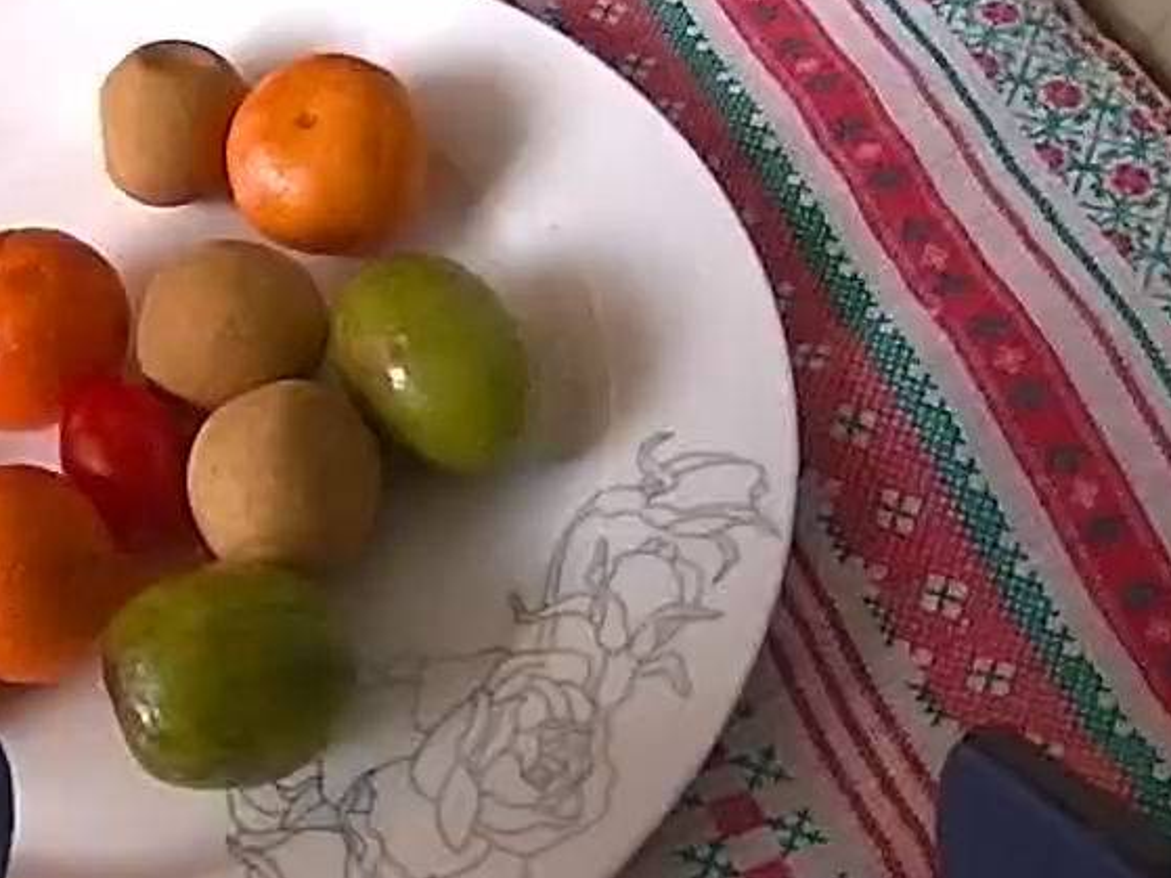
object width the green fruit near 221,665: 3.0 centimeters
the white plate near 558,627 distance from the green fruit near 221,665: 4.9 centimeters
